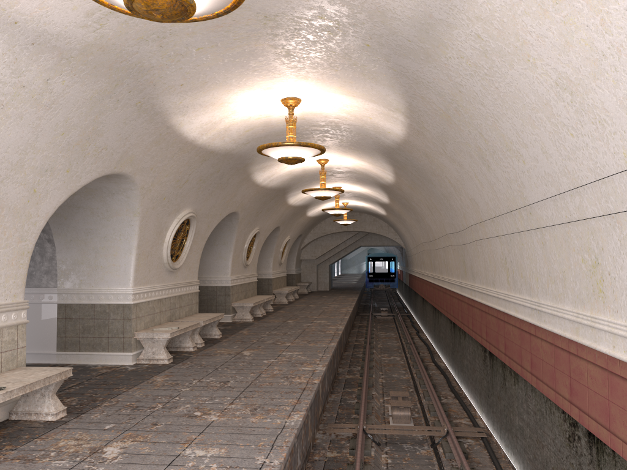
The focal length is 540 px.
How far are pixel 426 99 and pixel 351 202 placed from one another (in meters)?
16.1

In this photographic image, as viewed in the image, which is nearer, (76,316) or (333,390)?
(76,316)

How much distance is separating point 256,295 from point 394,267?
66.2ft

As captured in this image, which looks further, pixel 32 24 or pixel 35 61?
pixel 35 61

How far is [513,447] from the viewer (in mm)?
7124

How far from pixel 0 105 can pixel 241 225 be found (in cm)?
985

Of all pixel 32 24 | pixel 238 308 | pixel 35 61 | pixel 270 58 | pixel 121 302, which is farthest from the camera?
pixel 238 308

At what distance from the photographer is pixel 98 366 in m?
8.61

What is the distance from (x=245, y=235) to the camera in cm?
1551

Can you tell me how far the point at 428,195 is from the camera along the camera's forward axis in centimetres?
1086

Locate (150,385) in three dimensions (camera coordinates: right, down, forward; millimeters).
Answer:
(-2179, 2015, 7277)

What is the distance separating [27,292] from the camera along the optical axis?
8.97m

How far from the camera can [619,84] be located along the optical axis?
2.88 metres

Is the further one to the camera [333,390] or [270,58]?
[333,390]

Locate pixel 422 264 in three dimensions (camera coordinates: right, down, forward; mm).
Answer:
(3834, 1026, 19155)

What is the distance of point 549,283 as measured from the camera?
5.17 m

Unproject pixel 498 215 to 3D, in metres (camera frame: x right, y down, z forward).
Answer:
(2.23, -0.24, 6.54)

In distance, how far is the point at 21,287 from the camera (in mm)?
6021

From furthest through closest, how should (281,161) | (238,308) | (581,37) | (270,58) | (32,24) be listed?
(238,308), (281,161), (270,58), (32,24), (581,37)

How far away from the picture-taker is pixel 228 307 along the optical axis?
1472cm

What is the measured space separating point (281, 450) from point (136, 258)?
5080 millimetres

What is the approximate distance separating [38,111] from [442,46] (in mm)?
3783

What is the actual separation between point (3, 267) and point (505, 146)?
523 centimetres
